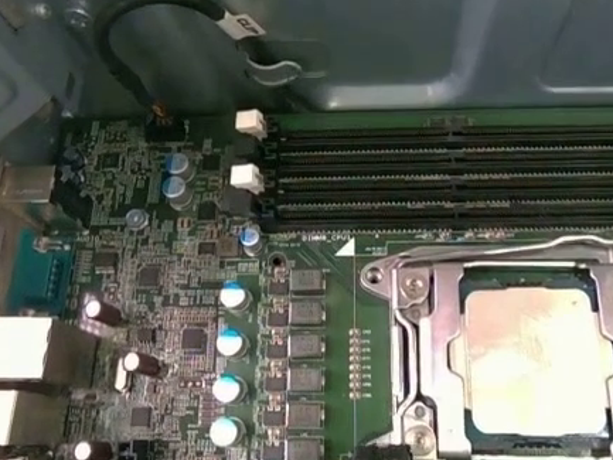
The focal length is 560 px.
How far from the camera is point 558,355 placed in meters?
0.160

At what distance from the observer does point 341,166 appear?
0.194 metres

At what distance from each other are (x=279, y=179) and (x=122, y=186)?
57 millimetres

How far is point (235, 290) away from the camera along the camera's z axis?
0.581 feet

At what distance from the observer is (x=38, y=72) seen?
15.5 centimetres

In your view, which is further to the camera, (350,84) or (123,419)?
(350,84)

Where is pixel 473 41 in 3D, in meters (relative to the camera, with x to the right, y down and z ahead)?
(0.052, -0.058, 0.173)

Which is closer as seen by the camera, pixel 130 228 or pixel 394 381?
pixel 394 381

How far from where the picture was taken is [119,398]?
178 millimetres

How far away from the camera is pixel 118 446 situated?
162mm

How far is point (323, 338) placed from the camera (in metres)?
0.175

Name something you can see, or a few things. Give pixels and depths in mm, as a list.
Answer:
- motherboard [194,333]: 182 mm
- cpu [528,357]: 160 mm

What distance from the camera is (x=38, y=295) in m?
0.184

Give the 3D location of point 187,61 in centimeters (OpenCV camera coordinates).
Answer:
(-3.8, -5.4, 18.5)

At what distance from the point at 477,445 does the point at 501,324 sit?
3.6 centimetres

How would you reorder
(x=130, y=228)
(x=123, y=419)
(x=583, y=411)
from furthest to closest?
(x=130, y=228) → (x=123, y=419) → (x=583, y=411)

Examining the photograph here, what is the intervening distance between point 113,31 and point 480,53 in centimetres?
11.2

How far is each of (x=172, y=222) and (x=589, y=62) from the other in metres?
0.149
